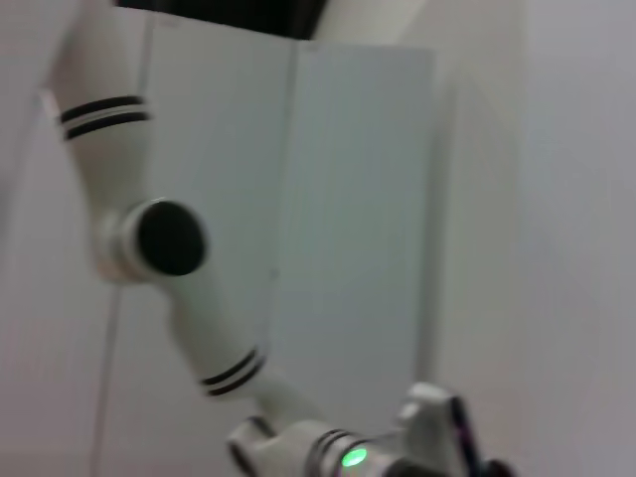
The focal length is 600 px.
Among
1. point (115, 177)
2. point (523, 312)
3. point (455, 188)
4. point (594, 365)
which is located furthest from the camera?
point (455, 188)

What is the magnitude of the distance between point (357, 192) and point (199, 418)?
69.0cm

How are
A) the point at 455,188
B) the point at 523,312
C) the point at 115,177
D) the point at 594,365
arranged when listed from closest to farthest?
the point at 115,177, the point at 594,365, the point at 523,312, the point at 455,188

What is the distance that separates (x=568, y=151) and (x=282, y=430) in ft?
2.214

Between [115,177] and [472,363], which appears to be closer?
[115,177]

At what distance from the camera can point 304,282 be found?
1.513 m

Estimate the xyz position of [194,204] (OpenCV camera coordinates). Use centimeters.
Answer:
(-33.1, -9.3, 153.2)

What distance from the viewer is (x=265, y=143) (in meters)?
1.541

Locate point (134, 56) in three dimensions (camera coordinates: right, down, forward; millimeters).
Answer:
(-482, -469, 1542)

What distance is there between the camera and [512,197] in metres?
1.119

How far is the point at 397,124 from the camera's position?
1.527 m

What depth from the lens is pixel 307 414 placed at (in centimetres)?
51.9

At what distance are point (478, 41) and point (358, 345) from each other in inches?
30.16

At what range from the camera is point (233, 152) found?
1540 millimetres

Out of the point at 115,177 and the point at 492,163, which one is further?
the point at 492,163

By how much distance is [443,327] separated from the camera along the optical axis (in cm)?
140.7

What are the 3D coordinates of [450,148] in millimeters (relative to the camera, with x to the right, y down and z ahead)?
(306, -223, 1463)

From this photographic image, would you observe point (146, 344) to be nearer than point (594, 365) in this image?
No

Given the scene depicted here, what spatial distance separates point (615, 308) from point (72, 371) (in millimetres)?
1244

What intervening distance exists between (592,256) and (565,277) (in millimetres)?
71

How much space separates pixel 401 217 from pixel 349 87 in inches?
14.11

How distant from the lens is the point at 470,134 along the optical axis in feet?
4.432

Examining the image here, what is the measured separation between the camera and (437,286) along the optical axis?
146.7 centimetres
